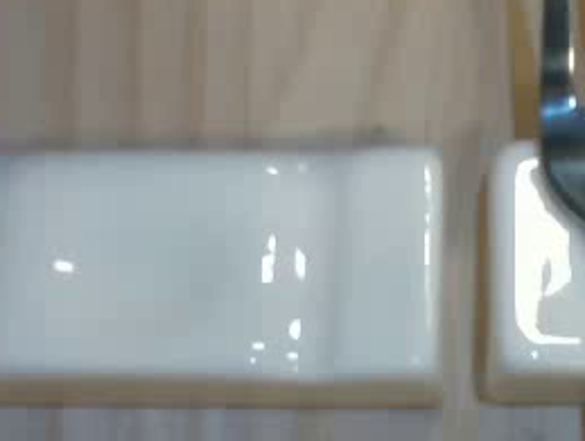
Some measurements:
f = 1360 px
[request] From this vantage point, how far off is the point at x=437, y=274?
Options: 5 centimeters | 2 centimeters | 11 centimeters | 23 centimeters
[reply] 23 centimeters
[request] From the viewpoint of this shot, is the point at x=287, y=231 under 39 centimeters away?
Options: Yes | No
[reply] Yes
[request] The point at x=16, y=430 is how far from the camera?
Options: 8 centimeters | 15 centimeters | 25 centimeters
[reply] 25 centimeters
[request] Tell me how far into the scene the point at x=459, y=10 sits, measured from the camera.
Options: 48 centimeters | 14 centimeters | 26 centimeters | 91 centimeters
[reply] 26 centimeters
